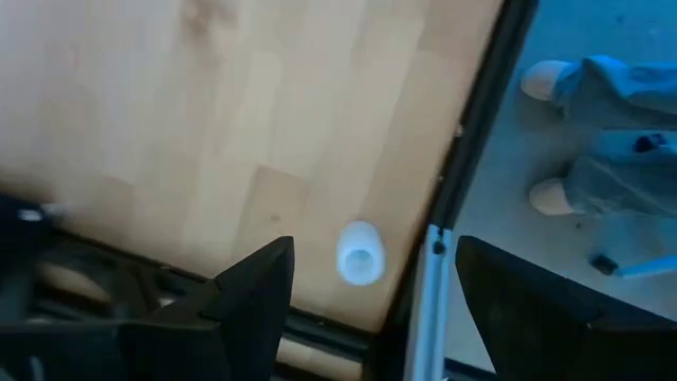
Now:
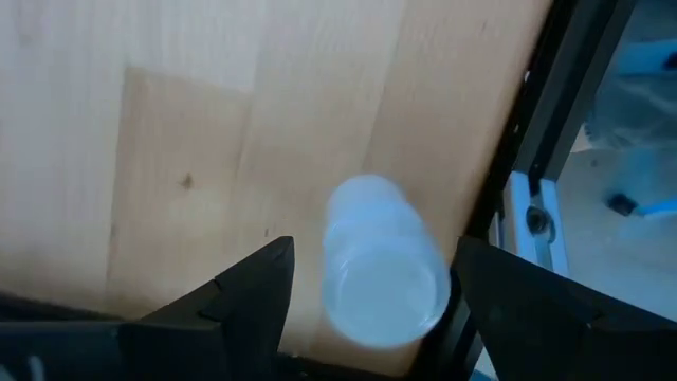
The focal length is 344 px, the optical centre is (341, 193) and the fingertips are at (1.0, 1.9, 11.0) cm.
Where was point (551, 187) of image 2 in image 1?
[449, 233]
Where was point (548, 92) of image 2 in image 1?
[447, 189]
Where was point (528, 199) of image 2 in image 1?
[436, 237]
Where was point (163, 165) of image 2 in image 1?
[265, 210]
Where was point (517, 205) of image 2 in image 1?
[429, 240]
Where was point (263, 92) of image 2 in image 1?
[316, 178]
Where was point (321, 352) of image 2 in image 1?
[330, 315]
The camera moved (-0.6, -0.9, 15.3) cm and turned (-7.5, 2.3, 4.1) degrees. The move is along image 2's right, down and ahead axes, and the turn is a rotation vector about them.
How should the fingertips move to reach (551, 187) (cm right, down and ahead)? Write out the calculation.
Match in image 1: (449, 233)
Lens distortion: small
Without the rotation = (449, 233) rotated by (7.5, -2.3, -4.1) degrees = (434, 180)
Shift in x = 434 − 551 = -117 px
Pixels from centre = 434 − 341 = 93 px
Depth = (focal length × move right − pixels from centre × move ahead) / shift = (344 × (-0.6) − 93 × 15.3) / (-117) = (-206.4 − 1422.9) / (-117) = -1629.3 / (-117) = 13.9 cm
Right of the camera = (x − centre x) × depth / focal length = (551 − 341) × 13.9 / 344 = 8.5 cm
Down from the camera = (y − centre y) × depth / focal length = (187 − 193) × 13.9 / 344 = -0.2 cm
Offset = (right, down, depth) − fingertips = (8.5, -0.2, 13.9) − (1.0, 1.9, 11.0) = (7.5, -2.1, 2.9) cm
Between the fingers? no
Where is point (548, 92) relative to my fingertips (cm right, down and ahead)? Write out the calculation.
Match in image 1: (447, 189)
Lens distortion: small
Without the rotation = (447, 189) rotated by (7.5, -2.3, -4.1) degrees = (431, 137)
Shift in x = 431 − 548 = -117 px
Pixels from centre = 431 − 341 = 90 px
Depth = (focal length × move right − pixels from centre × move ahead) / shift = (344 × (-0.6) − 90 × 15.3) / (-117) = (-206.4 − 1377) / (-117) = -1583.4 / (-117) = 13.5 cm
Right of the camera ≈ 8.2 cm
Down from the camera ≈ -4.1 cm
Offset = (right, down, depth) − fingertips = (8.2, -4.1, 13.5) − (1.0, 1.9, 11.0) = (7.2, -6.0, 2.5) cm
Between the fingers? no
